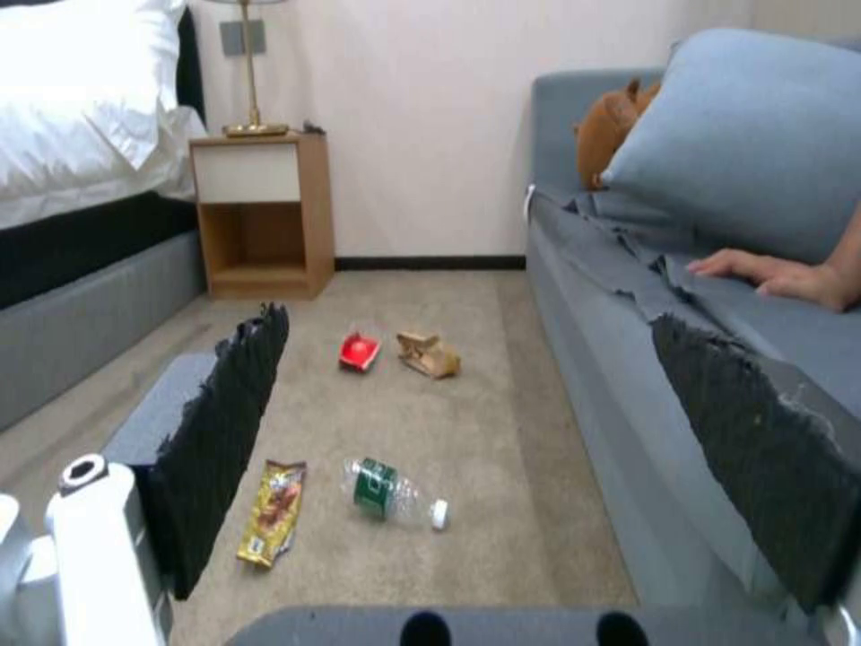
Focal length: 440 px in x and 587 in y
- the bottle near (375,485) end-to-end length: 18 cm
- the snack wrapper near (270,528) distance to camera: 70 cm
